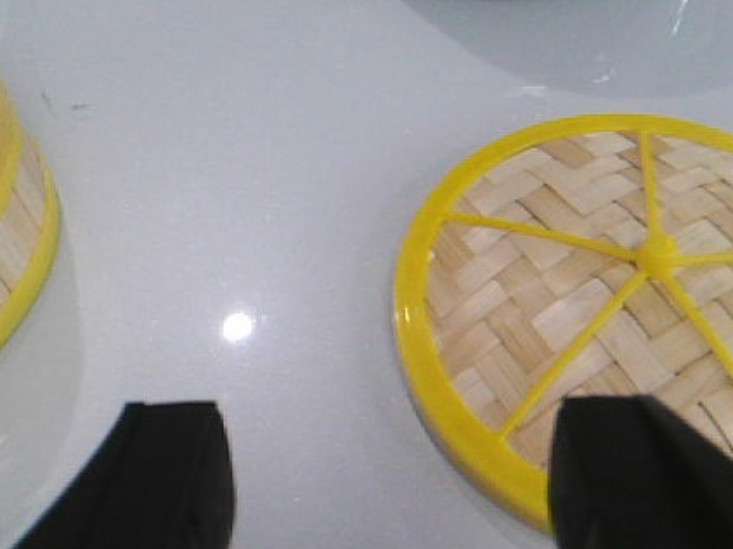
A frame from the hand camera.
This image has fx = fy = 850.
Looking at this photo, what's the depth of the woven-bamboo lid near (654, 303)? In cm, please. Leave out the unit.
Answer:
34.9
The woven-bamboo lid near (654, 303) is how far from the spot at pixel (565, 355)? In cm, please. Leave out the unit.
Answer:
4.3
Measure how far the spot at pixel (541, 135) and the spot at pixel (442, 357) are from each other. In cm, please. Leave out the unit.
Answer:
13.8
